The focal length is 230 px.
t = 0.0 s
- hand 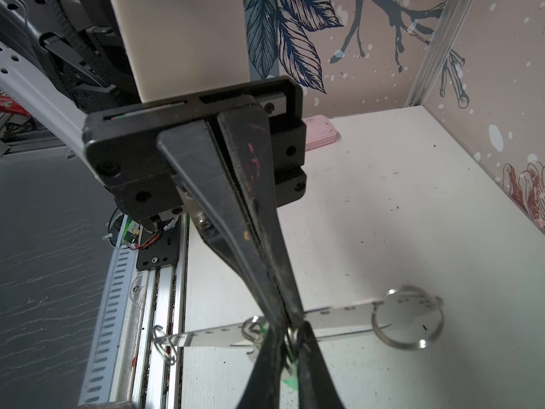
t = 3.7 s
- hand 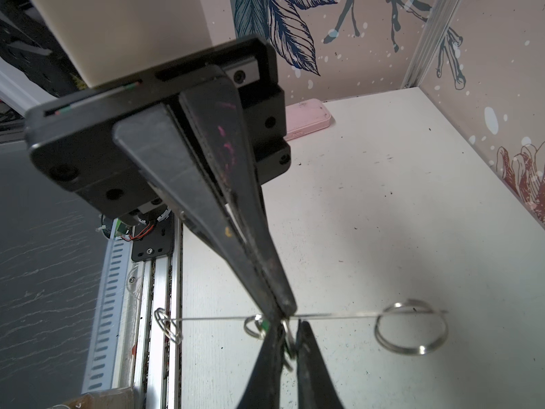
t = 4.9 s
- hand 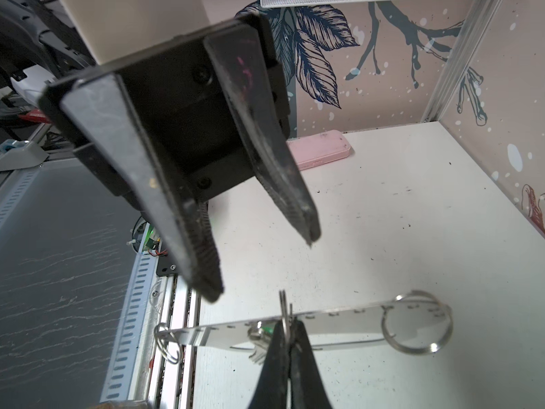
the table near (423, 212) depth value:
50cm
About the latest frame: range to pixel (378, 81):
65cm
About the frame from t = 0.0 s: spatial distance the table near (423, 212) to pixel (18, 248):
82cm
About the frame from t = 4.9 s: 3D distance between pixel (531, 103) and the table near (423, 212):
32cm
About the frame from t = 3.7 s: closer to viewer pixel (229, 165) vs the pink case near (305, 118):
pixel (229, 165)
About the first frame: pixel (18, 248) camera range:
49cm
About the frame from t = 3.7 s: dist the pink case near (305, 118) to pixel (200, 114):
54cm
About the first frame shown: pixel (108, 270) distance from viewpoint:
45cm
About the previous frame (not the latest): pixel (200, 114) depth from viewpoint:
8cm
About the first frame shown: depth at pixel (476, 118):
56cm
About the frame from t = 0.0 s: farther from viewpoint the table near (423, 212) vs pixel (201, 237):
the table near (423, 212)
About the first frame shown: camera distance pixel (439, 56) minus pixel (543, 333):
29cm
